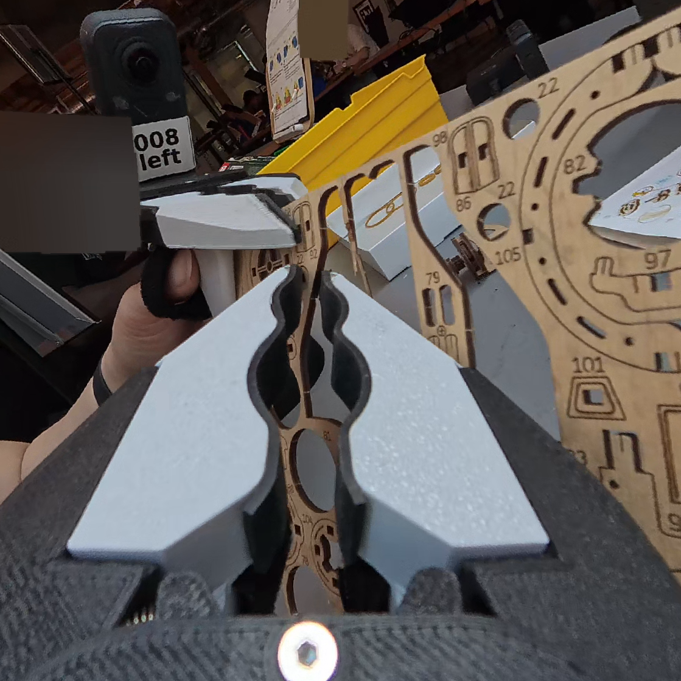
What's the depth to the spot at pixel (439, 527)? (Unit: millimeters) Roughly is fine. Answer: Roughly 69 mm from the viewpoint.
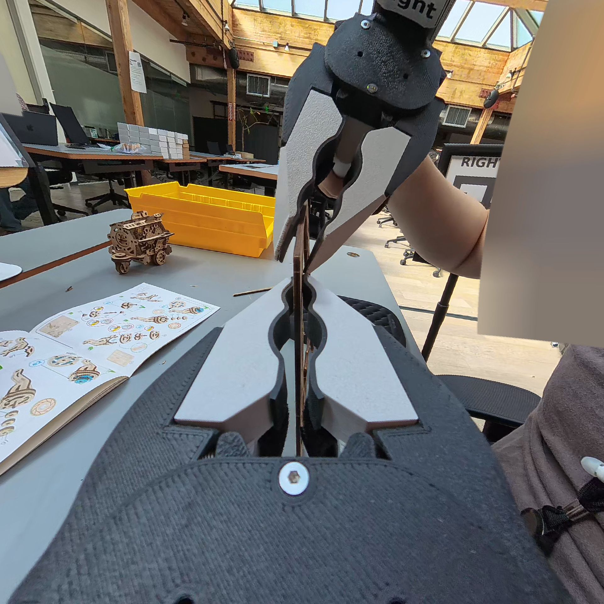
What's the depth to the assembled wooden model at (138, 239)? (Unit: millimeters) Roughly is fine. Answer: Roughly 417 mm from the viewpoint.
